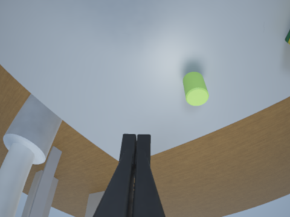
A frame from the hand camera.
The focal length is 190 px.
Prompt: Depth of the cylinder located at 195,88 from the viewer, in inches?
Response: Around 6.7 in.

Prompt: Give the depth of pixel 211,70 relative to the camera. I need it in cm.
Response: Pixel 211,70 sits about 18.8 cm away.

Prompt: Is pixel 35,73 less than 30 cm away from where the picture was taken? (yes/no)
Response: Yes.

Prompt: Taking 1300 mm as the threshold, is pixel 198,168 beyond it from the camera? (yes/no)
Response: Yes.

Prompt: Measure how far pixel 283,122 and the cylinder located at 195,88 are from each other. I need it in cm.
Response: Straight line: 183.5 cm.

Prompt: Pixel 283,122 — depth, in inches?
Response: 58.2 in.

